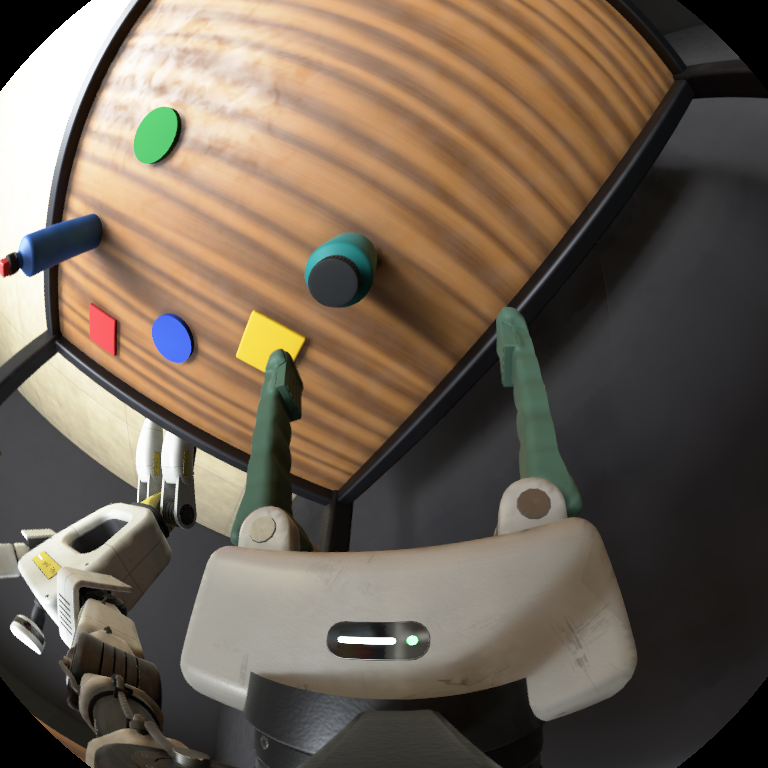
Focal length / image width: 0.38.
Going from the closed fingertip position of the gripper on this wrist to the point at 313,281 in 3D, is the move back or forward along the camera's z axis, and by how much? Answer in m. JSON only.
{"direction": "forward", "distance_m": 0.056}

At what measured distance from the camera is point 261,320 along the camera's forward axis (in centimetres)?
38.0

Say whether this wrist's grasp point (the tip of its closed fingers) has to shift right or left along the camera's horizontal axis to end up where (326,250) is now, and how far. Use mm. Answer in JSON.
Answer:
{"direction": "left", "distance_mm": 58}

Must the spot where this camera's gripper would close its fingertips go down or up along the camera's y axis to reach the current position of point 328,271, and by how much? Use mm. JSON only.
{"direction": "up", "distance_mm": 72}

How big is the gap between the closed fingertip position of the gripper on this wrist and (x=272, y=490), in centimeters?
11.1

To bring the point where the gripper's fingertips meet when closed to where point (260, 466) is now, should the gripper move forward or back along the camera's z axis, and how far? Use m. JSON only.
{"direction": "back", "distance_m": 0.076}

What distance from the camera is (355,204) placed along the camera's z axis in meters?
0.30

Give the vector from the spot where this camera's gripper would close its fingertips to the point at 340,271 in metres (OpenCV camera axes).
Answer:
(-0.042, -0.072, 0.052)

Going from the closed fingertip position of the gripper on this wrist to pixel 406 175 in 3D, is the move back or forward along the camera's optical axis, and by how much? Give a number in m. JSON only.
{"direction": "forward", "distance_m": 0.105}

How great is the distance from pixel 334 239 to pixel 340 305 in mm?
76

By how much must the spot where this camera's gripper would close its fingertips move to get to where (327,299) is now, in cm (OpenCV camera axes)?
(-5.5, -5.2, 6.6)

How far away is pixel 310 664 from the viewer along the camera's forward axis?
0.04 metres

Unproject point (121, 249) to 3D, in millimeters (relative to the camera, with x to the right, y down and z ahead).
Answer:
(-434, -222, 304)

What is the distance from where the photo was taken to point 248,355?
1.351ft

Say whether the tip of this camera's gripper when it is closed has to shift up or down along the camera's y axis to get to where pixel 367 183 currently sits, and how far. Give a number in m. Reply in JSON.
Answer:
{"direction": "up", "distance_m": 0.215}

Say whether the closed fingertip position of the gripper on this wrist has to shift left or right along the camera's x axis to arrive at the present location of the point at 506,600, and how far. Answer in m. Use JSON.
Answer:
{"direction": "right", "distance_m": 0.016}

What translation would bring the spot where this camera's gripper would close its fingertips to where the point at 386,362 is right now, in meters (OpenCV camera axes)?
(-0.002, -0.010, 0.253)

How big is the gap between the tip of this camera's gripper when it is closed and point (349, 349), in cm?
25.0

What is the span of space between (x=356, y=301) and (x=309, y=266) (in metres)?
0.06

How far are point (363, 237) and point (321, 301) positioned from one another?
0.12 meters
